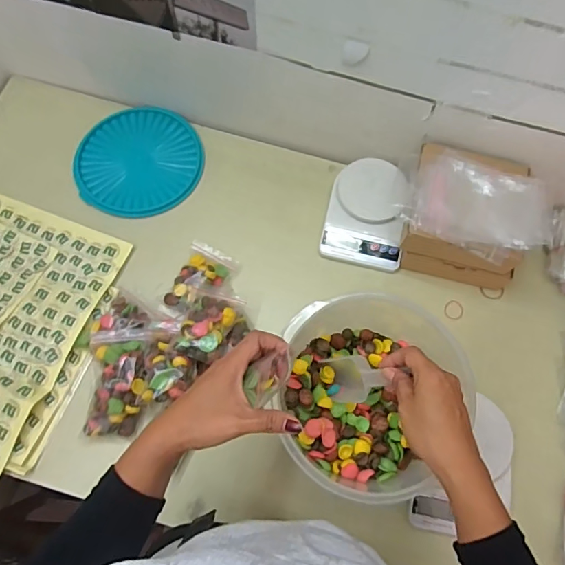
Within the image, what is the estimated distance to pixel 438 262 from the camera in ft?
2.204

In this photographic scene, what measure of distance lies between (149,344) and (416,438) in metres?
0.377

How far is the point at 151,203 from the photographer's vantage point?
747 millimetres

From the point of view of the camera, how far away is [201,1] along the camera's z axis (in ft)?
1.873

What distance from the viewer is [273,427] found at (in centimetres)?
39.7

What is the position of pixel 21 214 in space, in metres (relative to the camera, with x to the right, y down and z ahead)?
(-0.416, -0.109, 0.734)

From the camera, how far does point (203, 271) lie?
2.237 ft

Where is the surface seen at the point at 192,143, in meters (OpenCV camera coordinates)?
(-0.153, -0.236, 0.771)

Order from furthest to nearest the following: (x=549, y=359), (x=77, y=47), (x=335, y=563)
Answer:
(x=77, y=47), (x=549, y=359), (x=335, y=563)

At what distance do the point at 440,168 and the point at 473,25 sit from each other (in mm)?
187

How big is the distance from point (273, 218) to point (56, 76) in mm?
473

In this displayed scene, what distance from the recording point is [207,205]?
74.8cm

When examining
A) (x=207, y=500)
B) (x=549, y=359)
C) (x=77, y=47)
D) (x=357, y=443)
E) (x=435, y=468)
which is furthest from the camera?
(x=77, y=47)

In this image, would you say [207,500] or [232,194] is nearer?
[207,500]

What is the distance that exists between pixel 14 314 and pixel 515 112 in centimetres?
74.5

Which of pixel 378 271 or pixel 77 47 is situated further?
pixel 77 47

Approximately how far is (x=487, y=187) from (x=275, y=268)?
13.19 inches

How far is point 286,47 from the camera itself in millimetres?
592

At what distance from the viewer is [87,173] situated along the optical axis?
75.0 cm

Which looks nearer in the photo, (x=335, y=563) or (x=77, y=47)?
(x=335, y=563)

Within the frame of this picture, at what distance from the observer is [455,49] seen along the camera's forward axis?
52.0cm

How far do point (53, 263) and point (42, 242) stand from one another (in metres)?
0.041

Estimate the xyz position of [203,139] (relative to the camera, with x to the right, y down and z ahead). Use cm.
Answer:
(-13.5, -24.5, 77.4)
